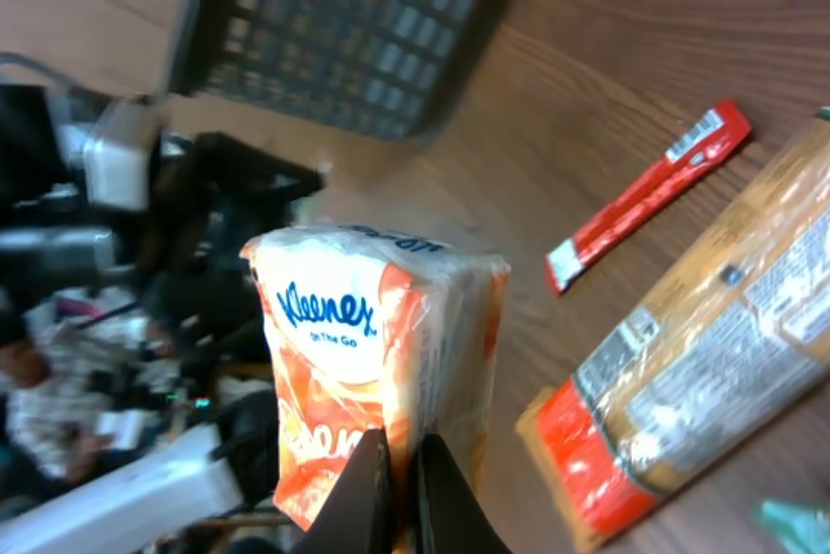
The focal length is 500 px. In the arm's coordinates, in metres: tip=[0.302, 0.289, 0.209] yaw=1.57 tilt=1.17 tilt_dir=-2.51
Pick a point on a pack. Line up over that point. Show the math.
Pack: pixel (369, 354)
Going straight down, the gripper lands at: (826, 475)
Offset right in the image ≈ 0.005 m (measured in the arm's xy plane; from this camera angle, the point appears left of the landing spot)
Offset up in the image ≈ 0.017 m
Image right, in the arm's axes = (cos(yaw), sin(yaw)) = (cos(1.57), sin(1.57)) = (0.001, 1.000)
Image up, in the arm's axes = (-sin(yaw), cos(yaw)) = (-1.000, 0.001)
Move = offset right × image right + offset up × image up = 0.005 × (0.001, 1.000) + 0.017 × (-1.000, 0.001) = (-0.017, 0.005) m
Target = tip + move = (0.302, 0.289) + (-0.017, 0.005) = (0.285, 0.294) m
Length of the move = √((-0.017)² + 0.005²) = 0.018 m
Lined up to begin with (within 0.02 m)? 0.018 < 0.02, so yes
